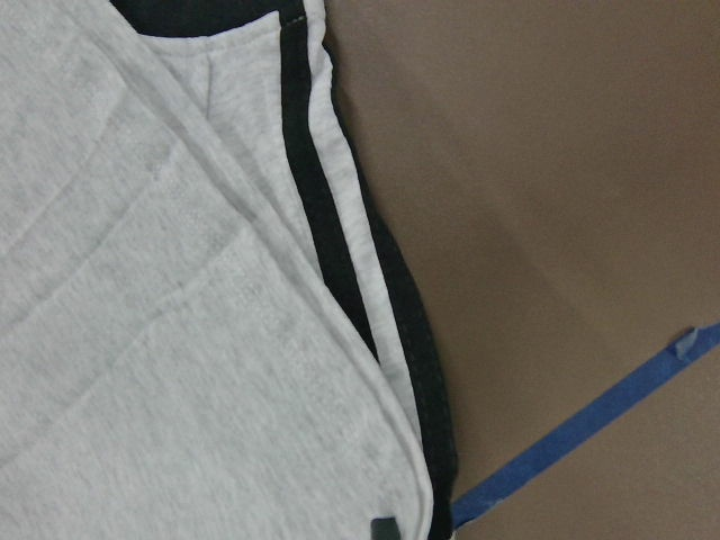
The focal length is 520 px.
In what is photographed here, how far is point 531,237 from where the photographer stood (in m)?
0.186

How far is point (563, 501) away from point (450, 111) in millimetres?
146

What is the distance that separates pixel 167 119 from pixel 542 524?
0.206 meters

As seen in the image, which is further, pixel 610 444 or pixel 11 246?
pixel 11 246

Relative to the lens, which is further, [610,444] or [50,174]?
[50,174]

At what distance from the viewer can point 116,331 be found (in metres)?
0.203

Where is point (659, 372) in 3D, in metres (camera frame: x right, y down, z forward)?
(0.104, 0.037, 0.181)

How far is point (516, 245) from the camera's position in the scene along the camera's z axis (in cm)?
18.7

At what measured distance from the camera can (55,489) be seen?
8.24 inches

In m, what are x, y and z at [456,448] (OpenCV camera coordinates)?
(0.035, 0.066, 0.191)

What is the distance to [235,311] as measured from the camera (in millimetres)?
195

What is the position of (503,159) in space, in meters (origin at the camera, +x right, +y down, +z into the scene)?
(0.051, -0.039, 0.186)

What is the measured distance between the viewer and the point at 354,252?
193 mm

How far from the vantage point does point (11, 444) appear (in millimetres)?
211

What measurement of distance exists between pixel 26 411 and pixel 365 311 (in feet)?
0.472

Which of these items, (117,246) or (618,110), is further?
(117,246)

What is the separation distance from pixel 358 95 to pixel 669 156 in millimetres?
111

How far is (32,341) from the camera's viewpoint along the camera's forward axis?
0.208 m

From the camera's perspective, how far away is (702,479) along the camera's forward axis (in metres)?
0.180

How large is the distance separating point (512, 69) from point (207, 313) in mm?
143

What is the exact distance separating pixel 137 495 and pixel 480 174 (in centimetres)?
18.0
